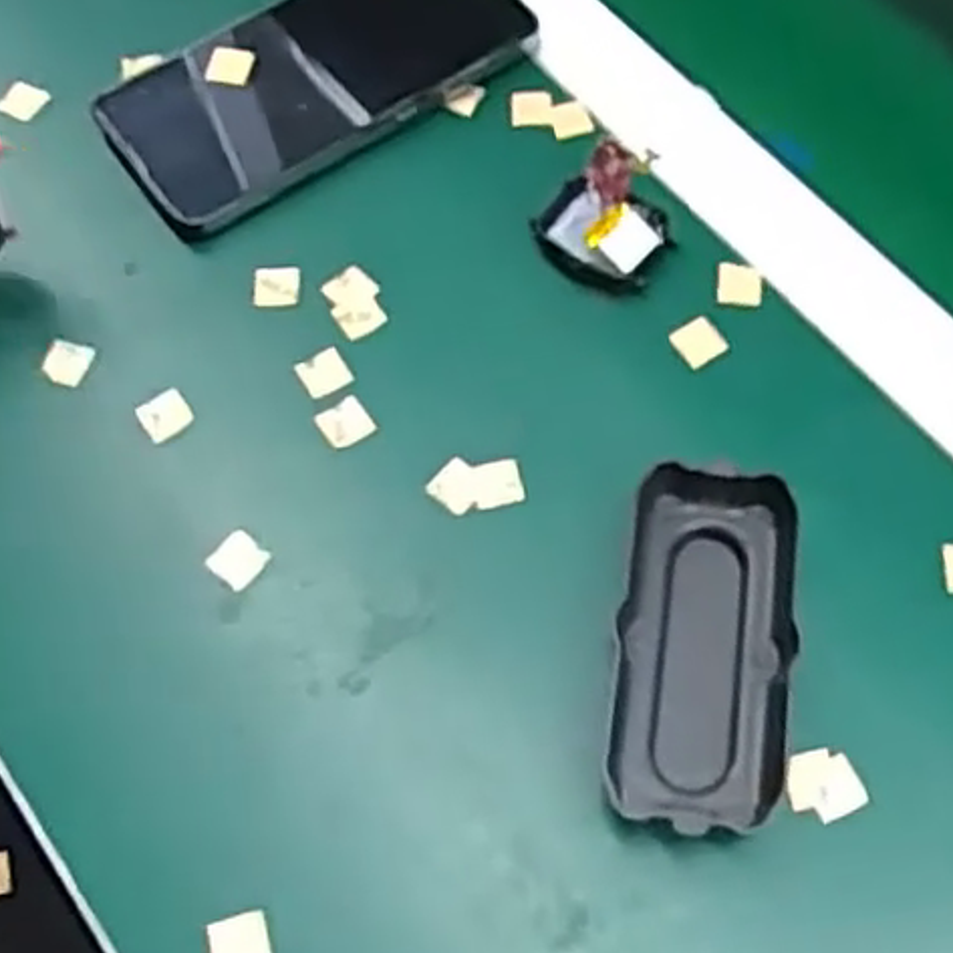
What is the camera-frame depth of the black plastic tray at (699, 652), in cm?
40.0
